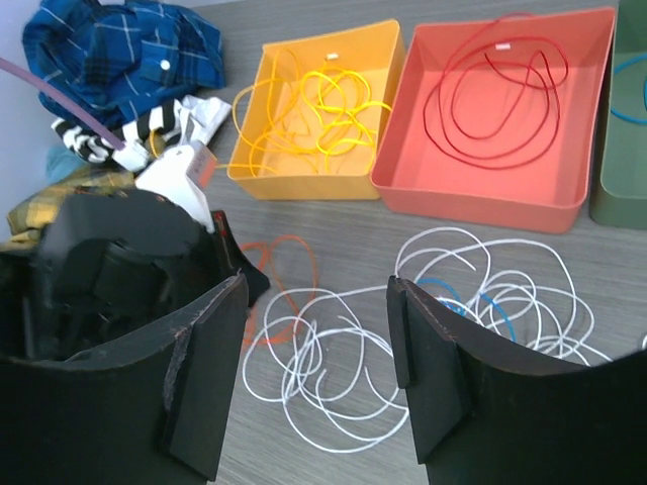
With respect to the gripper tips, the lateral displacement of the yellow tray at column 371, row 50 is 5.8 centimeters to the right.
The approach depth from the fingertips to the yellow tray at column 371, row 50 is about 41.0 centimeters.
